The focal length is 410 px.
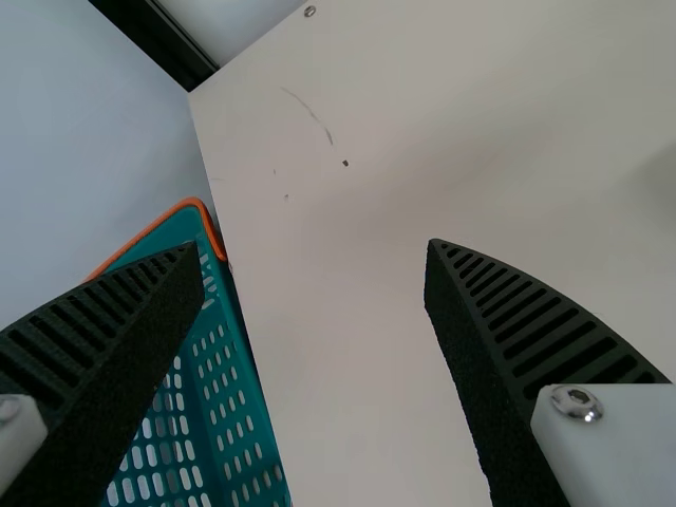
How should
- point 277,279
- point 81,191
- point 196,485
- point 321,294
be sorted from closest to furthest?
1. point 321,294
2. point 277,279
3. point 196,485
4. point 81,191

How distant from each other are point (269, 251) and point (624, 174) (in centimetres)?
25.1

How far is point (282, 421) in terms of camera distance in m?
0.28

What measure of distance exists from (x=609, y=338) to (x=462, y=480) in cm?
18.0

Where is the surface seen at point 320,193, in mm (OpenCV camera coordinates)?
(-14, -43, 338)

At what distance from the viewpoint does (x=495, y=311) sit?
9.5 centimetres

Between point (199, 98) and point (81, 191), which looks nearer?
point (199, 98)

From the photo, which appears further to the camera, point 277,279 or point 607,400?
point 277,279

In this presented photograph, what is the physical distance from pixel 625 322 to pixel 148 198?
0.63 metres

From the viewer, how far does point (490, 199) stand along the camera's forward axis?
0.896 ft

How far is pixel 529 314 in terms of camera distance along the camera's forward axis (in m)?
0.09

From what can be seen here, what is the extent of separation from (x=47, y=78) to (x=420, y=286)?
0.47m

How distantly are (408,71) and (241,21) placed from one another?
249 millimetres

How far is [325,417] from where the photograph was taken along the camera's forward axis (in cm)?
27.0

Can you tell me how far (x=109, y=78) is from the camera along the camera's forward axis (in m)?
0.48

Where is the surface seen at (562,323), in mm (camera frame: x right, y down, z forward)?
(49, 17, 89)

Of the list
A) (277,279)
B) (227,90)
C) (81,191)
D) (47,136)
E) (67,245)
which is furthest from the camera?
(67,245)

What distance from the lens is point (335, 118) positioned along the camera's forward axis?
1.182 feet

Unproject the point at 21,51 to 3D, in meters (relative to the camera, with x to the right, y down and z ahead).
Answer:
(-0.332, -0.205, 0.428)

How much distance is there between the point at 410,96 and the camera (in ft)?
1.09

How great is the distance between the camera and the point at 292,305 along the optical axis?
312 mm

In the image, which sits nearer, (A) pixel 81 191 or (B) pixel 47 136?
(B) pixel 47 136

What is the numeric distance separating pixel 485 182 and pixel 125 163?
0.51 m
